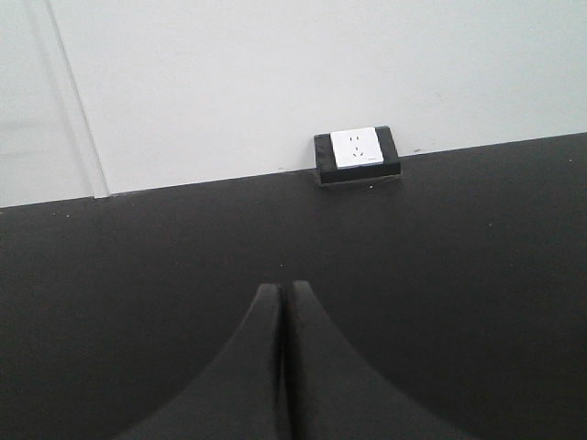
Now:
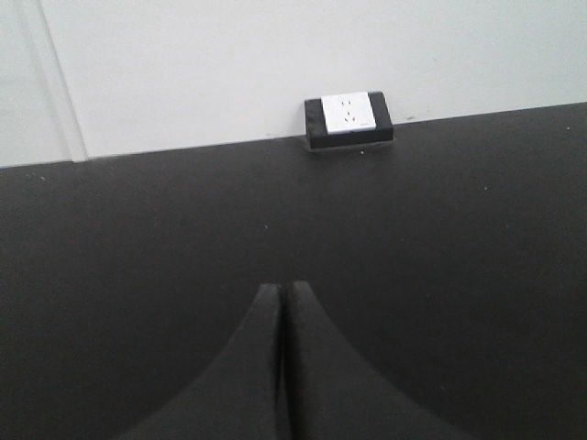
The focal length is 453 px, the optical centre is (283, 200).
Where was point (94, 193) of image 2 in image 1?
[116, 230]
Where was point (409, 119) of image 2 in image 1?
[416, 152]
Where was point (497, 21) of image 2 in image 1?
[498, 58]
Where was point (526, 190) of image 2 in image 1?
[528, 224]
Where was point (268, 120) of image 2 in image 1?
[279, 155]
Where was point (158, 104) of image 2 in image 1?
[175, 141]
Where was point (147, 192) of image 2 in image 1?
[166, 228]
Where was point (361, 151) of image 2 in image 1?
[370, 185]
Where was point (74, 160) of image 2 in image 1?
[96, 197]
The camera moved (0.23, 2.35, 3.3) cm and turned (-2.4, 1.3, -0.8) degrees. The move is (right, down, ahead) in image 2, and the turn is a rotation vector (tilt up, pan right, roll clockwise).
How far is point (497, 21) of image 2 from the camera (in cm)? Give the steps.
In image 1: (498, 58)
Lens distortion: small
With the camera's turn undone = (498, 58) rotated by (2.4, -1.3, 0.8) degrees = (491, 41)
Parallax in y = 41 - 21 = 20 px
Pixels from centre = 41 - 200 = -159 px
Depth = (focal length · move down - pixels from centre · move ahead) / parallax = (453 · 2.35 - (-159) · 3.3) / 20 = (1064.55 - (-524.7)) / 20 = 1589.25 / 20 = 79.5 cm
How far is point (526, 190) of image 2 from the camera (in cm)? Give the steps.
In image 1: (528, 224)
Lens distortion: small
With the camera's turn undone = (528, 224) rotated by (2.4, -1.3, 0.8) degrees = (514, 208)
Parallax in y = 208 - 190 = 18 px
Pixels from centre = 208 - 200 = 8 px
Depth = (focal length · move down - pixels from centre · move ahead) / parallax = (453 · 2.35 - 8 · 3.3) / 18 = (1064.55 - 26.4) / 18 = 1038.15 / 18 = 57.7 cm
